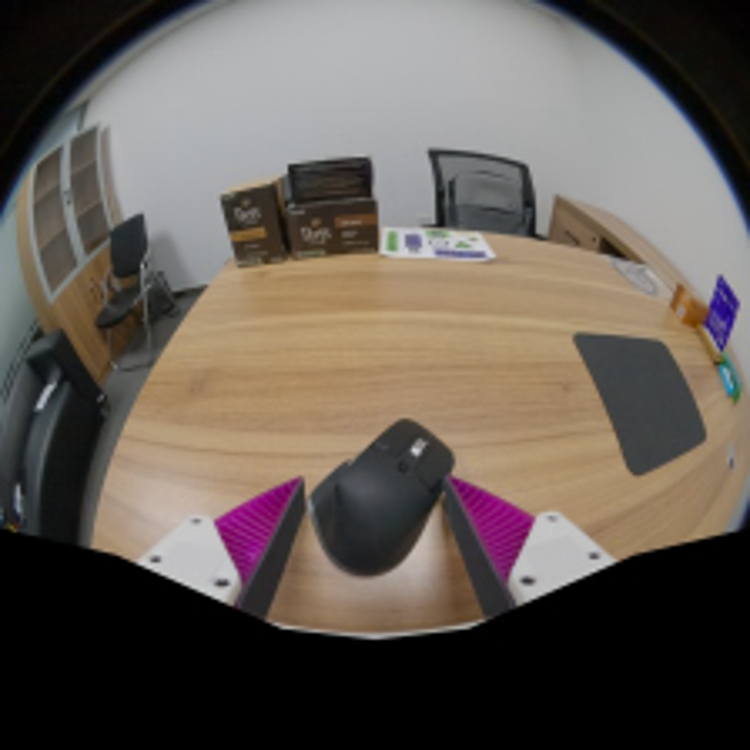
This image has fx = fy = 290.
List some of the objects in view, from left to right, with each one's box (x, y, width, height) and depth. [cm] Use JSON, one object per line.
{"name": "brown cardboard box", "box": [221, 177, 67, 88], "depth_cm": 38.7}
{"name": "brown cardboard box", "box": [285, 198, 93, 60], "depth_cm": 42.7}
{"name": "white printed paper sheet", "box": [378, 228, 118, 33], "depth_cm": 49.4}
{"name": "black chair", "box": [429, 147, 110, 91], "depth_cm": 78.7}

